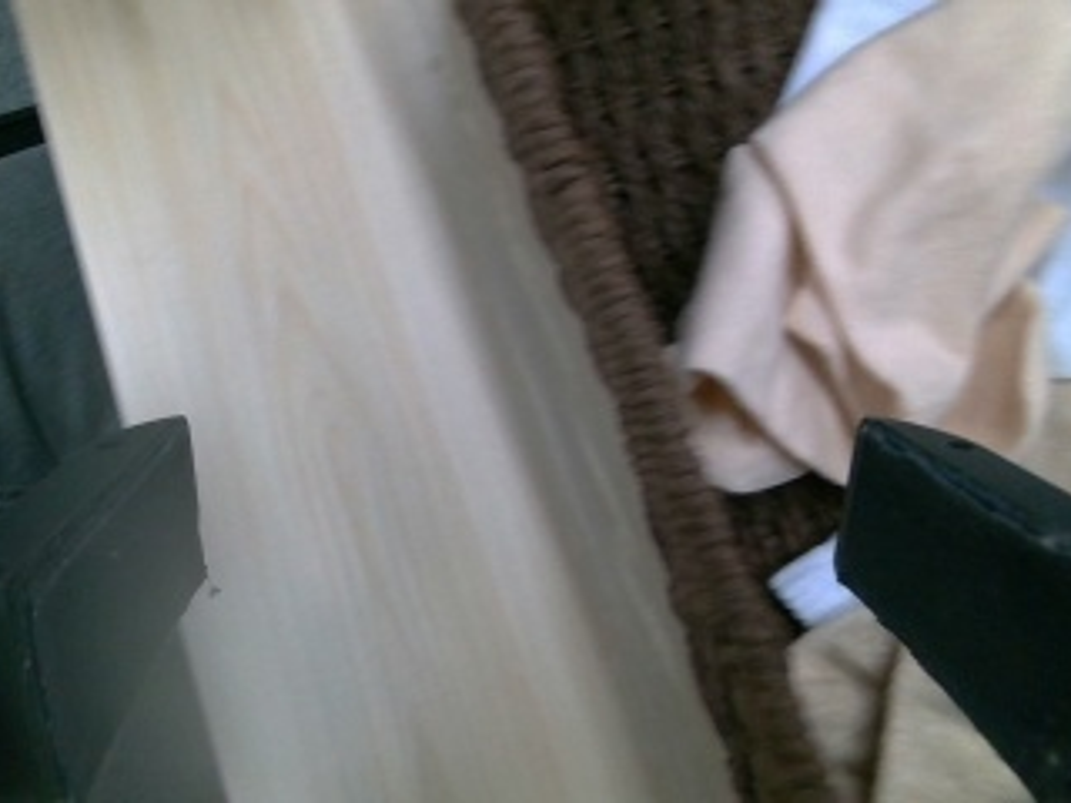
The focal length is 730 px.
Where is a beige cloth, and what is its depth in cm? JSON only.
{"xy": [901, 747], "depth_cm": 18.3}
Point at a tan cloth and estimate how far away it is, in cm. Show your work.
Pixel: (861, 316)
Edges: (719, 218), (1033, 264)
Span in pixels = sqrt((1033 - 719)**2 + (264 - 218)**2) = 317 px
Actual span ~ 8.4 cm
Depth = focal length * actual span / span in pixels = 730 * 8.4 / 317 = 19.3 cm
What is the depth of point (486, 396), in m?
0.242
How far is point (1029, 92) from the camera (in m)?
0.180
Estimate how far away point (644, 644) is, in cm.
22.5
